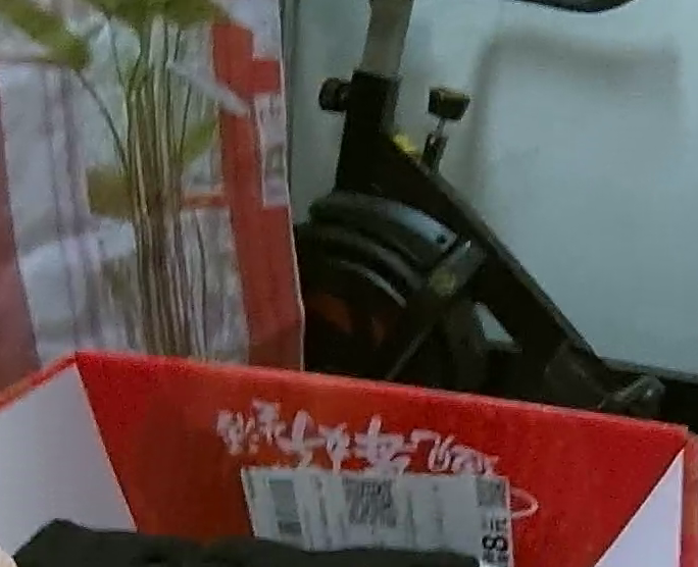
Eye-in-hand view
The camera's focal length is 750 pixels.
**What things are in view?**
There is an open box with a label on it, an exercise bike, a leafy plant with long stems, a pale wall and something dark at the bottom edge.

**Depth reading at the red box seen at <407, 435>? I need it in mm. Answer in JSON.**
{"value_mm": 311}

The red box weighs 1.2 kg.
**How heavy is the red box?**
The red box weighs 1.2 kg.

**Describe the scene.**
An open red box with white inner sides fills the foreground, with upside-down white writing and a white printed label on it. Behind it, a black exercise bike stands against a pale wall. On the left are long green stems and leaves in front of a red and white printed surface.

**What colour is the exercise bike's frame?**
The exercise bike's frame is black.

